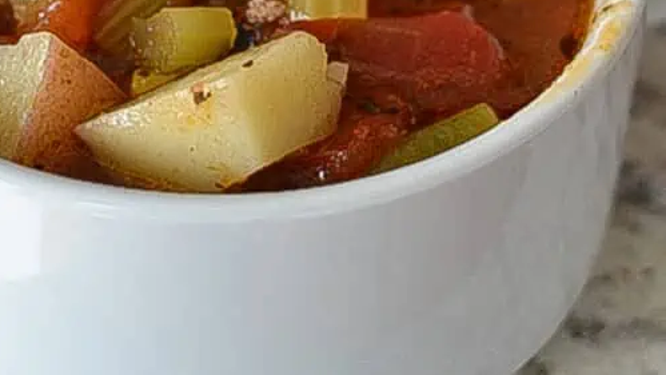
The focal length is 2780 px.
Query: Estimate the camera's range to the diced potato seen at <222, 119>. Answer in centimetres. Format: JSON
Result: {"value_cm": 35.3}
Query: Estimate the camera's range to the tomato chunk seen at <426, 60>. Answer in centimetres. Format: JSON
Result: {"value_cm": 37.7}
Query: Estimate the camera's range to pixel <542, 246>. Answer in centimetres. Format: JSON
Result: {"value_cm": 36.5}
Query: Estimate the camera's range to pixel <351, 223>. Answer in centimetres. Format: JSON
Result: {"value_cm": 34.0}
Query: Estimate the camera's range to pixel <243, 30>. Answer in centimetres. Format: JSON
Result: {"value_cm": 38.4}
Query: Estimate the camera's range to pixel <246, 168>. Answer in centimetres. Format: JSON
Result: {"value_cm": 35.2}
